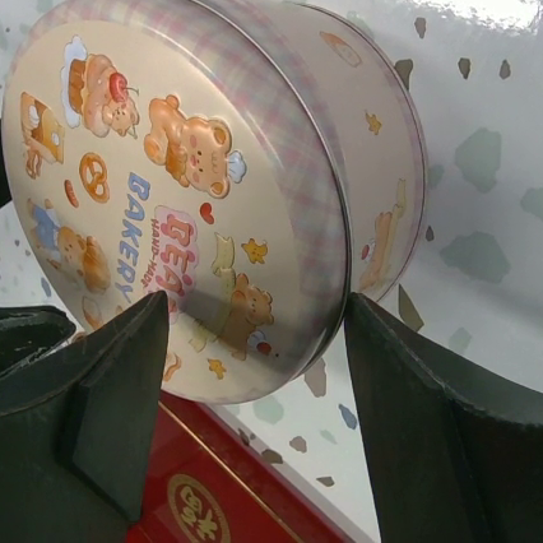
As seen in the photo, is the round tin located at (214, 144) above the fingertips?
yes
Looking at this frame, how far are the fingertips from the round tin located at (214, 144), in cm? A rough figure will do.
5
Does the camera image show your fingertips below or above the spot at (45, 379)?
above
